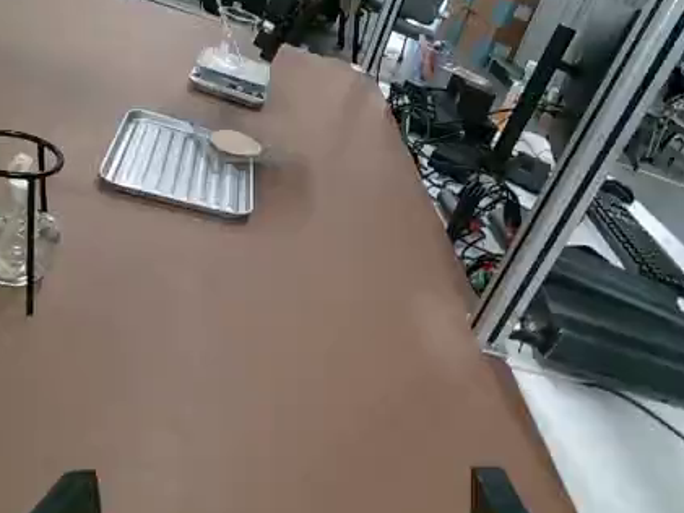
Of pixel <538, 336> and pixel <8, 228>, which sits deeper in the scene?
Pixel <538, 336> is the more distant one.
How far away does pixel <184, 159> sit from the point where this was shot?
35.2 inches, roughly.
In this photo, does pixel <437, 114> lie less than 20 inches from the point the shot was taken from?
No.
